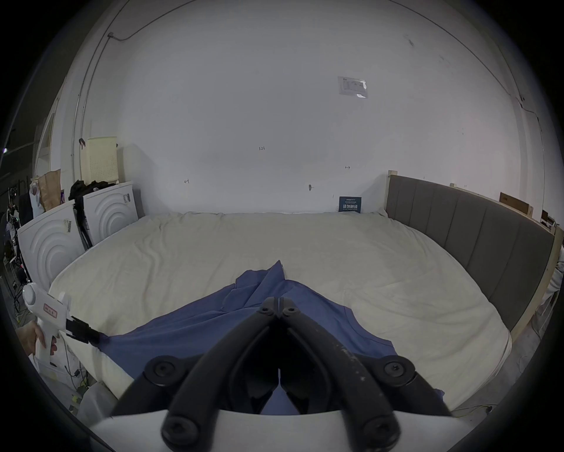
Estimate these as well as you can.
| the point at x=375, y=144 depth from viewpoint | 1000 millimeters. |
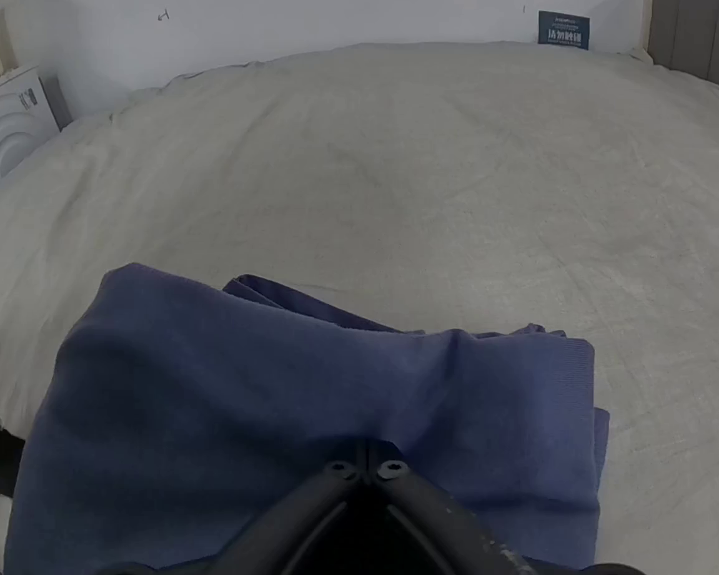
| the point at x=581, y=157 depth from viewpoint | 251 millimeters. |
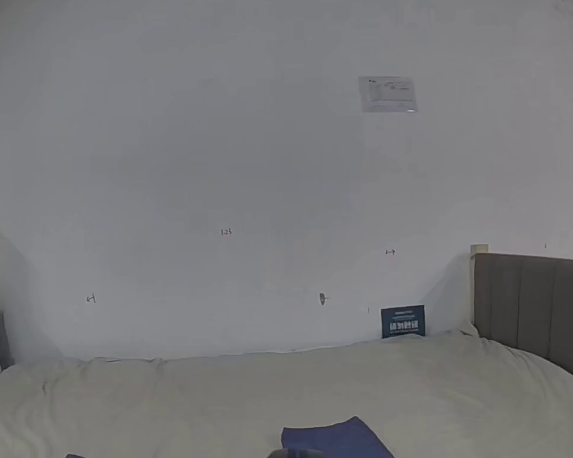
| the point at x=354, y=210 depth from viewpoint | 1240 millimeters. |
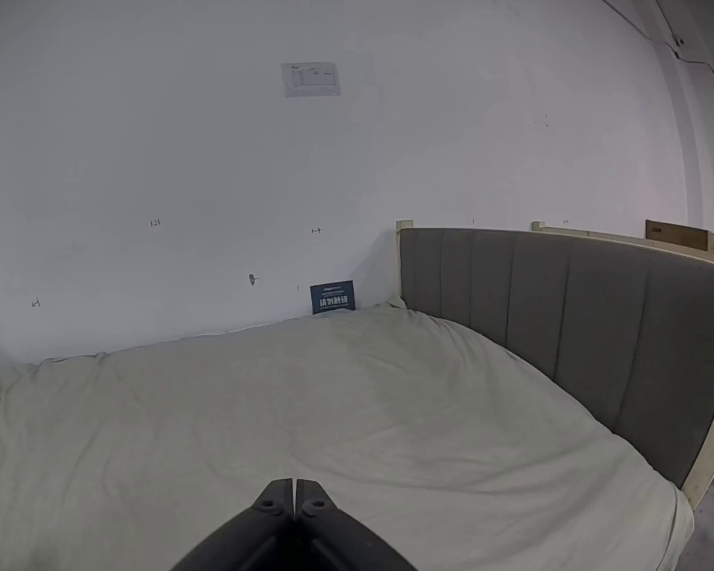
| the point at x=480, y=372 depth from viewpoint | 631 millimeters. |
